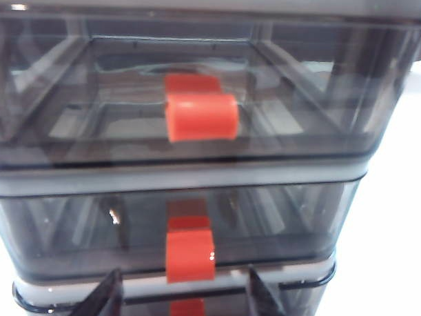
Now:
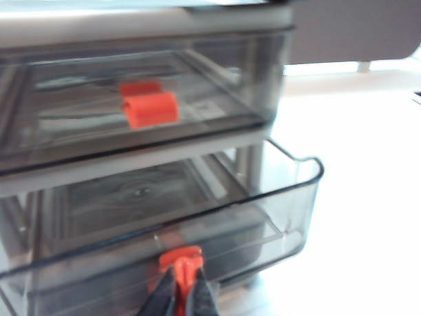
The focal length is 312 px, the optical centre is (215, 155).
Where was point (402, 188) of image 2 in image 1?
out of view
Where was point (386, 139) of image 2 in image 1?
out of view
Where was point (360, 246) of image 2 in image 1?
out of view
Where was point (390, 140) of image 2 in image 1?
out of view
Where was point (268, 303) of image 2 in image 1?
out of view
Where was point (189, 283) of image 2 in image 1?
on the gripper
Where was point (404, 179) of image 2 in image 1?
out of view
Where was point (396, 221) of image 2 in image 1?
out of view
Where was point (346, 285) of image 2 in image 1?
out of view
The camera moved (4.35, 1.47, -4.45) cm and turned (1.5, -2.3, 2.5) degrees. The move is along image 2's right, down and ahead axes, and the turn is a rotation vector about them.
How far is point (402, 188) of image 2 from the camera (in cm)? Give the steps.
Match in image 1: out of view, so can't triangulate
Depth by eye: about 27.4 cm
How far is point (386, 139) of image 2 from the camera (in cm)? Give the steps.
Match in image 1: out of view, so can't triangulate
Depth by eye: about 35.8 cm
